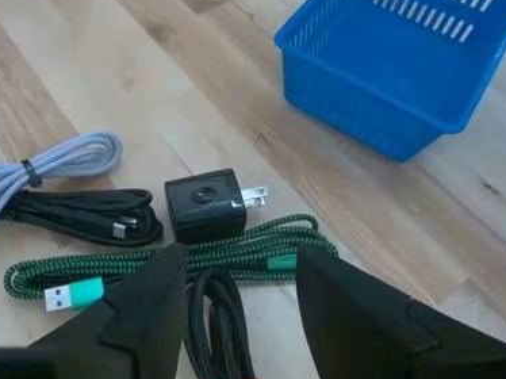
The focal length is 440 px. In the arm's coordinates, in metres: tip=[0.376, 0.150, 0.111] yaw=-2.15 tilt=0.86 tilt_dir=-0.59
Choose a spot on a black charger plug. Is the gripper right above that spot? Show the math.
Black charger plug: pixel (202, 203)
Going straight down, the gripper lands at: (217, 338)
Offset right in the picture ~ -0.007 m
Offset up in the picture ~ 0.066 m
Picture right, in the arm's axes = (cos(yaw), sin(yaw)) = (cos(-2.15), sin(-2.15)) = (-0.547, -0.837)
Picture up, in the arm's axes = (-sin(yaw), cos(yaw)) = (0.837, -0.547)
Move = offset right * picture right + offset up * picture up = -0.007 * (-0.547, -0.837) + 0.066 * (0.837, -0.547) = (0.059, -0.030) m
Goal = tip + move = (0.376, 0.150) + (0.059, -0.030) = (0.435, 0.120) m
Distance to move = sqrt(0.059**2 + (-0.030)**2) = 0.066 m
Lined up (within 0.02 m)? 0.066 >= 0.02, so no
